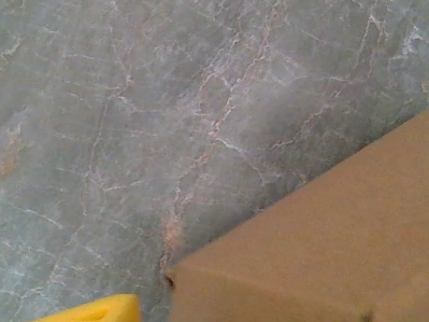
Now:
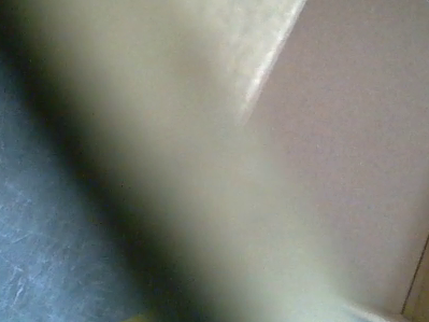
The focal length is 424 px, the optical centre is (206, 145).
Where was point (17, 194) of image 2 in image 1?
[96, 257]
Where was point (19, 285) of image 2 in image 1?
out of view
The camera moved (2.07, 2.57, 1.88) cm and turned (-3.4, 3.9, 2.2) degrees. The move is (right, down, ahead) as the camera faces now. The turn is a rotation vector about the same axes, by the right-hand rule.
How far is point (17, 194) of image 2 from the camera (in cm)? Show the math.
Match in image 1: (96, 257)
Lens distortion: small
Without the rotation = (96, 257) rotated by (3.4, -3.9, -2.2) degrees = (70, 237)
Shift in x = 70 - 17 = 53 px
Pixels from centre = 70 - 206 = -136 px
Depth = (focal length * move right - pixels from centre * move ahead) / shift = (424 * 2.07 - (-136) * 1.88) / 53 = (877.68 - (-255.68)) / 53 = 1133.36 / 53 = 21.4 cm
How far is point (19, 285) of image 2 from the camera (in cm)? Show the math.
Match in image 1: out of view, so can't triangulate
Depth ≈ 20.4 cm
